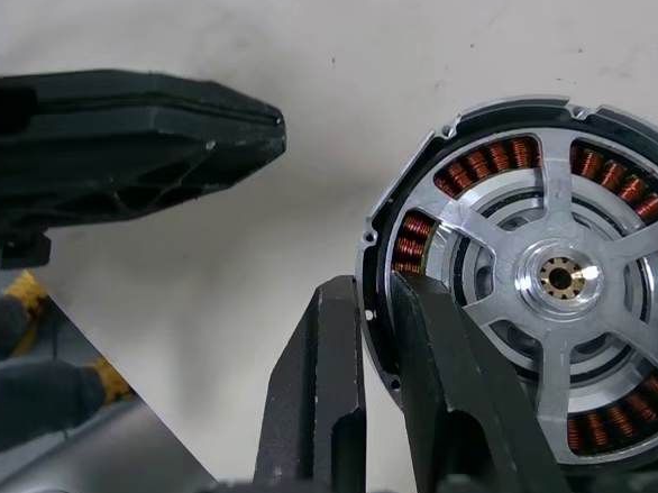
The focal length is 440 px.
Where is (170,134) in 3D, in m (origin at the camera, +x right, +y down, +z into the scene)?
(-0.032, -0.022, 0.086)

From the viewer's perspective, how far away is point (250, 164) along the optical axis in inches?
4.25

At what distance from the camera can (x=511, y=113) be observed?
0.312 feet

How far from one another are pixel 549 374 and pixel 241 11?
0.20 meters

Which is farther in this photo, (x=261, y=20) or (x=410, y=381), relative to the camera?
(x=261, y=20)

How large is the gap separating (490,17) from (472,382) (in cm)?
16.4

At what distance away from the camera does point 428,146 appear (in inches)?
3.88

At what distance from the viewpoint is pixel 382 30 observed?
0.18 meters

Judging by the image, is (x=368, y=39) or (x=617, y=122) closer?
(x=617, y=122)

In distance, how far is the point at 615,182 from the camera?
0.09 metres

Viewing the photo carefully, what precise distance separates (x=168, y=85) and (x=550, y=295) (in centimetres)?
8.8

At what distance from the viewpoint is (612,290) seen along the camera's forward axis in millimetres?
89

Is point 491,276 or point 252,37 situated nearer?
point 491,276

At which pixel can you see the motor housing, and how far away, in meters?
[529,295], 0.089 meters

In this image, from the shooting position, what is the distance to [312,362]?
2.78 inches

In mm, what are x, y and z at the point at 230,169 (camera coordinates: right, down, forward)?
(-24, -19, 105)

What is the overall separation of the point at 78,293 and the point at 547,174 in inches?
6.89

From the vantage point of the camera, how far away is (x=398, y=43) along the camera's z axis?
18.2 centimetres
